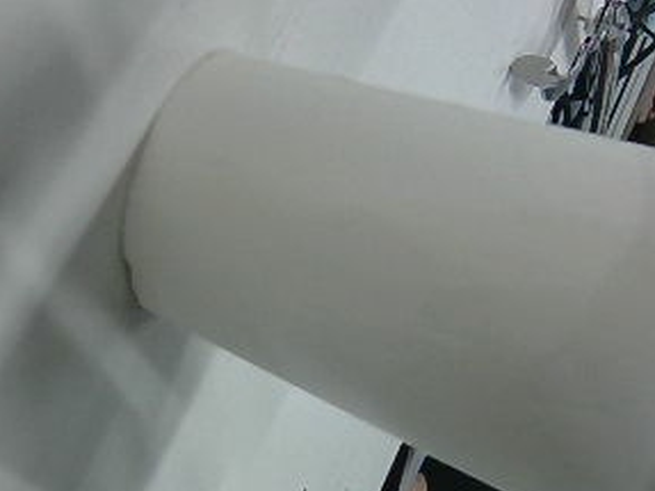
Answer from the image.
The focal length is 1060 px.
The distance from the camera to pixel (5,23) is 14 cm.
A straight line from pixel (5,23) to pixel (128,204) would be 5 cm long.
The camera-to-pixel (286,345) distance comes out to 18 cm.
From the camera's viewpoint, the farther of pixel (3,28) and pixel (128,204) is pixel (128,204).
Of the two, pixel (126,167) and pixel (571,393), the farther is pixel (126,167).
